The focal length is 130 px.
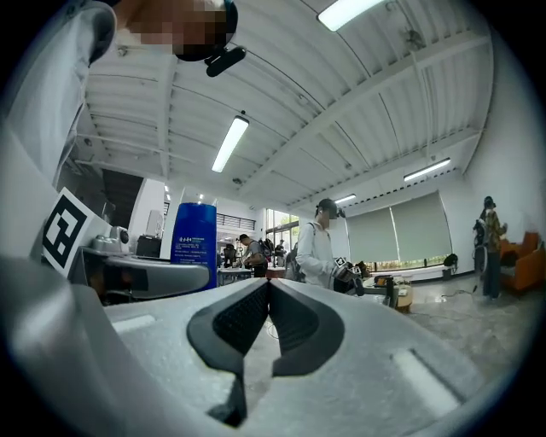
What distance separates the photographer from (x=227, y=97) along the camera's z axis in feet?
3.944

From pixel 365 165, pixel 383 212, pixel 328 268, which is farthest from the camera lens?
pixel 383 212

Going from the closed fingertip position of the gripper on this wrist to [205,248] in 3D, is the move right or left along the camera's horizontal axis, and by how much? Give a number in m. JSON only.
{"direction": "left", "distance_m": 0.070}

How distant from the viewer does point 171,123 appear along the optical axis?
1413 millimetres

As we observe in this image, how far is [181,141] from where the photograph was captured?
1777 mm

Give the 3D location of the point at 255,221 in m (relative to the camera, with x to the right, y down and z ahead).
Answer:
(-0.701, 0.277, 5.973)

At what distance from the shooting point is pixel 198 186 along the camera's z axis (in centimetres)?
284.1

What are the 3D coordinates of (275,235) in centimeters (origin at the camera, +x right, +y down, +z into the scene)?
(19.5, 83.7, 545.9)

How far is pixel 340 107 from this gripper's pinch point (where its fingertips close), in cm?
187.6

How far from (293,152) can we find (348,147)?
100.5cm

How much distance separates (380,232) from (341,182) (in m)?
2.462

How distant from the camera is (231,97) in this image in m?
1.208

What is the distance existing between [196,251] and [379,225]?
5175 millimetres

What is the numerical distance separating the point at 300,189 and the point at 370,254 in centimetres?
337.2

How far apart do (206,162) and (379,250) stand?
18.295 feet

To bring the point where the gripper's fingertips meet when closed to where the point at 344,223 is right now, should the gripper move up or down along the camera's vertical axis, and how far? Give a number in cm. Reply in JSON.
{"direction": "down", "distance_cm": 23.9}

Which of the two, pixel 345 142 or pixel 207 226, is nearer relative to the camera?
pixel 207 226

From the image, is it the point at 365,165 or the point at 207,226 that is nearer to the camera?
the point at 207,226

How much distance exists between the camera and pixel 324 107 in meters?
1.307

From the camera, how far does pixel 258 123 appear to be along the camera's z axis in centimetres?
158.8

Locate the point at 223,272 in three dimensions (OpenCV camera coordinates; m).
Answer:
(-0.984, 1.209, 2.518)

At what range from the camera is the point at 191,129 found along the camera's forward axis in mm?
1587

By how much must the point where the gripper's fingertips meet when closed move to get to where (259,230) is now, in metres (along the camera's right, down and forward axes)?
(-0.463, 0.615, 5.470)

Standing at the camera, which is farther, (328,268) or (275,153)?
(275,153)

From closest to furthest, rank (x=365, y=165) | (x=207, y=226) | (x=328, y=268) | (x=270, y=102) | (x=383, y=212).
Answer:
(x=207, y=226)
(x=328, y=268)
(x=270, y=102)
(x=365, y=165)
(x=383, y=212)

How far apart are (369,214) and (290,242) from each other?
315.9cm

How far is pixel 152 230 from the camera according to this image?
289.5 centimetres
